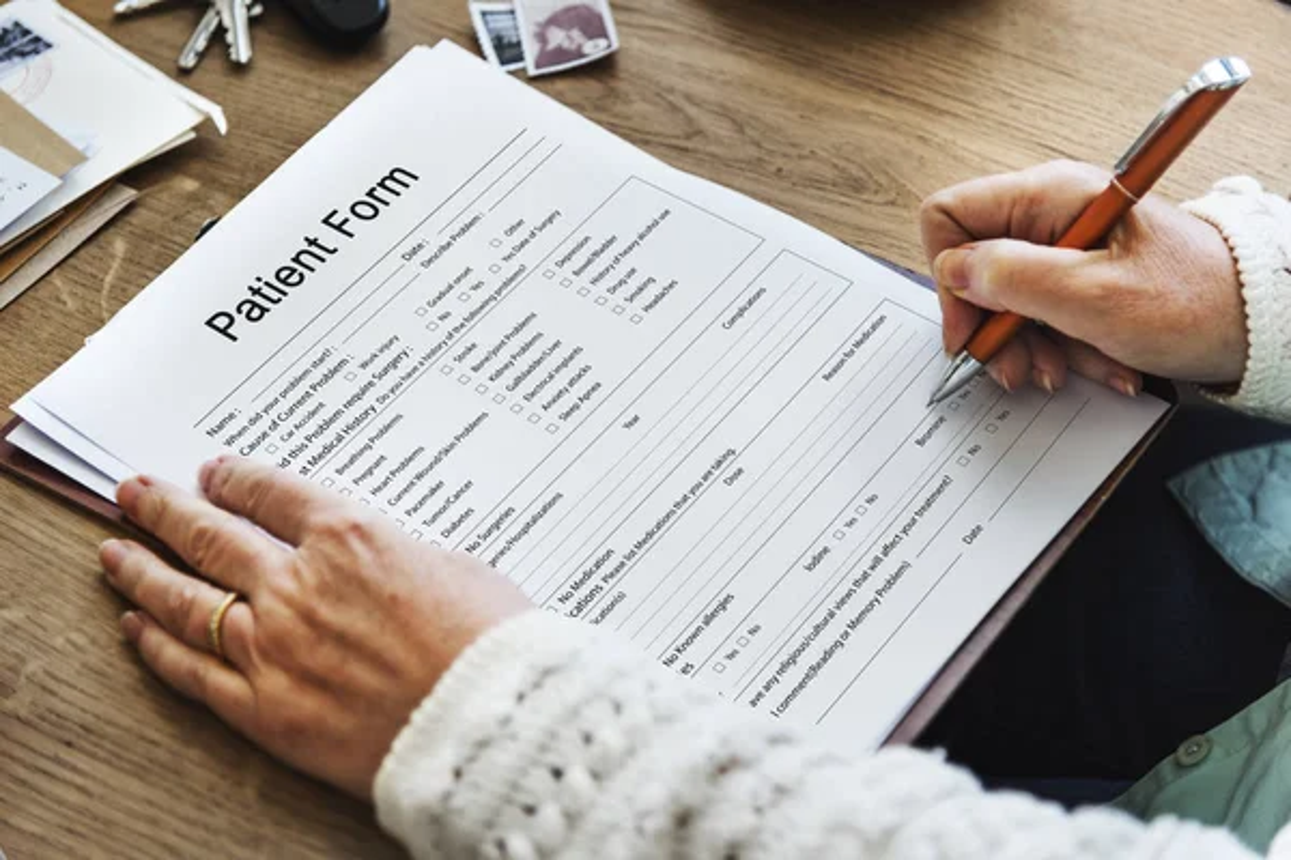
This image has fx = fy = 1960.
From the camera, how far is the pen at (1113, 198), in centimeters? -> Its depth is about 57.8 centimeters.
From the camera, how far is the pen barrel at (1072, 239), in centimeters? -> Its depth is about 59.0 centimeters.
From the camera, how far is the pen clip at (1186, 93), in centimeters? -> Its depth is about 54.7 centimeters.
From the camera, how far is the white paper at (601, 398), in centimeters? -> Its depth is about 58.9 centimeters.
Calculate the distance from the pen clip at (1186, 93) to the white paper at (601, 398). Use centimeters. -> Somewhere around 18.9 centimeters.
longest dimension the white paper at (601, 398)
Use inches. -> 10.8 inches or so.
